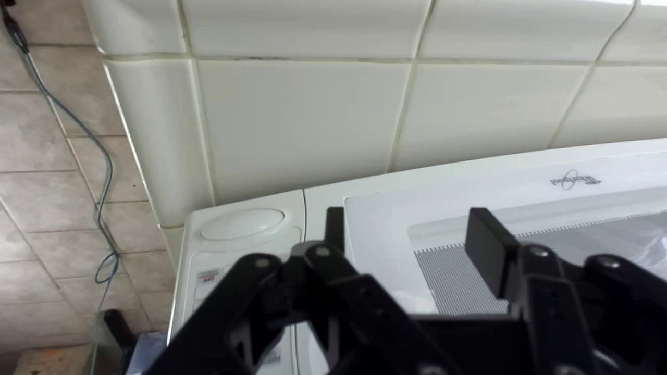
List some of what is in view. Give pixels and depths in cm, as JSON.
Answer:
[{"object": "large oval button", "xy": [242, 223], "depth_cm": 28.9}]

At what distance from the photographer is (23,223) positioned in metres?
1.469

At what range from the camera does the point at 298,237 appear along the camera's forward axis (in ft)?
0.908

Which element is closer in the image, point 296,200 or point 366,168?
point 296,200

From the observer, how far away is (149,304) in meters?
1.908

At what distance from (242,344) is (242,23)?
20.4 cm

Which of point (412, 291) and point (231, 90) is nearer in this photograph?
point (412, 291)

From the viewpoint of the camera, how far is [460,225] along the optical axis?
28.2 centimetres

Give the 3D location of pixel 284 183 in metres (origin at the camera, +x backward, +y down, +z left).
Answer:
(-0.331, -0.005, 0.045)

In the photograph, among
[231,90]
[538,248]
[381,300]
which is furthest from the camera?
[231,90]

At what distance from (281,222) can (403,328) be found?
0.214 metres

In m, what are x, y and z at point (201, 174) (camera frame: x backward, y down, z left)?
(-0.310, -0.011, 0.109)

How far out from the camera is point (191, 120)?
0.274m

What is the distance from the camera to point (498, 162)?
32.3cm

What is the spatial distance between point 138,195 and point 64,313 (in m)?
0.895

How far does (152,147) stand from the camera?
28.0cm

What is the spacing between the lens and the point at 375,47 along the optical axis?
26.2 centimetres

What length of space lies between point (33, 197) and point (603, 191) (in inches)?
67.20
